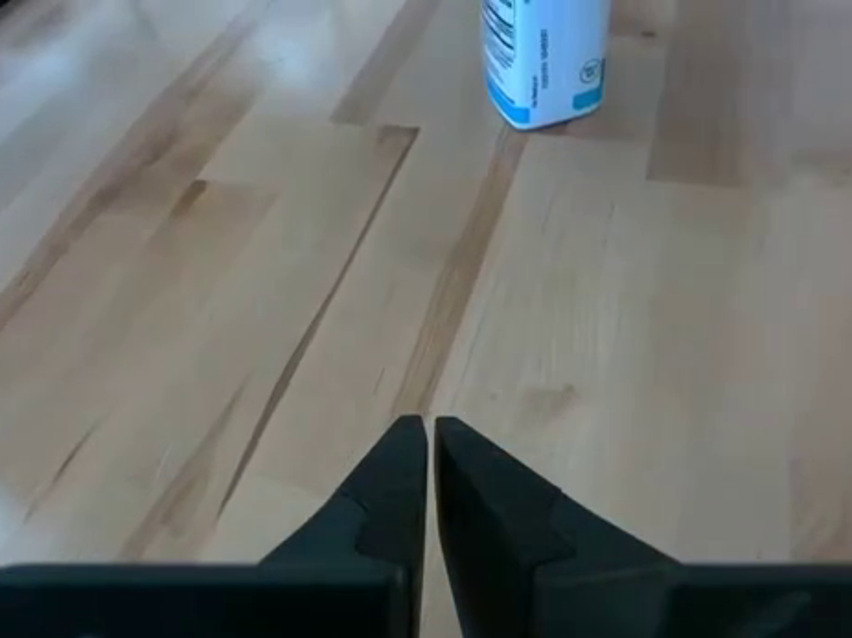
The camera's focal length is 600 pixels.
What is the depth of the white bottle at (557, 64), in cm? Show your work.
Actual size ~ 4.3 cm
Edge pixels: (484, 64), (604, 64)
Size in pixels = 604 - 484 = 120 px
Depth = focal length * actual size / size in pixels = 600 * 4.3 / 120 = 21.5 cm
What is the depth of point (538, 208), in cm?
20.3
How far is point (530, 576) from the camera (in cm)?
5.7
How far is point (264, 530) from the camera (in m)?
0.154
